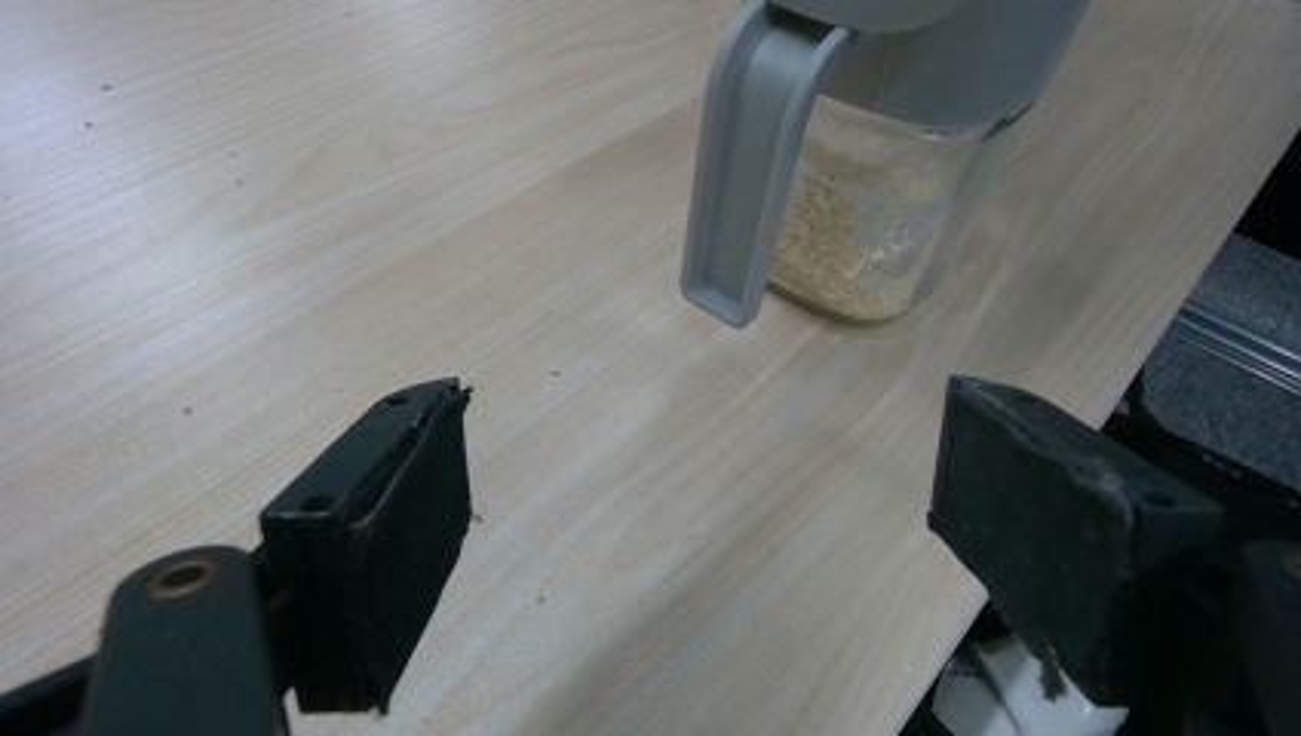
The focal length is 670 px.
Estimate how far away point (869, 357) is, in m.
0.200
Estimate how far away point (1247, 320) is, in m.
0.984
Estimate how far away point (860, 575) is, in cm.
15.8
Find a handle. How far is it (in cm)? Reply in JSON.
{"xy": [783, 50], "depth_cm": 13.3}
